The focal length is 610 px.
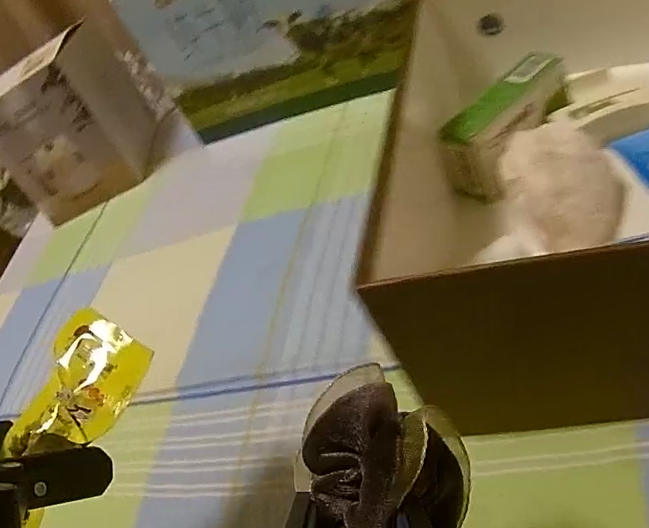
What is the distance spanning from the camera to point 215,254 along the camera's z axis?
1.693 feet

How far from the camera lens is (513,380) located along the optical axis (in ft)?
0.852

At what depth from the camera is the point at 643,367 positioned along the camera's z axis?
0.776 ft

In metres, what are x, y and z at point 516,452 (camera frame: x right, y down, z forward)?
(0.094, 0.090, 0.284)

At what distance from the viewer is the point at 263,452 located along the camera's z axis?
35.1 cm

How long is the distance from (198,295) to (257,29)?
0.266 m

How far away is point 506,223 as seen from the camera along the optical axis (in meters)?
0.398

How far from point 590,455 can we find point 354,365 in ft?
0.502

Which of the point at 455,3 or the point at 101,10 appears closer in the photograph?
the point at 455,3

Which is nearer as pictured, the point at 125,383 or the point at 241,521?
the point at 125,383

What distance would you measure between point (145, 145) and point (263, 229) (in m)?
0.290

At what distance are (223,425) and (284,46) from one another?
0.371 meters

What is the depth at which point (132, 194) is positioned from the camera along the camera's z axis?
675 mm

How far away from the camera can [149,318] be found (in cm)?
49.6

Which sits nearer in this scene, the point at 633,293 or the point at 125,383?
the point at 633,293

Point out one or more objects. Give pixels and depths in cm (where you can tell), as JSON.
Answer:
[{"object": "open brown box", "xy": [631, 318], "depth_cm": 21.8}, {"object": "green carton", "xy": [502, 119]}, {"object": "dark brown velvet scrunchie", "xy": [373, 460], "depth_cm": 12.3}]

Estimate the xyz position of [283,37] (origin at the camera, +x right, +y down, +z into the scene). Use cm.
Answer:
(-4.0, -22.0, 57.2)

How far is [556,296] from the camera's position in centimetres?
21.7
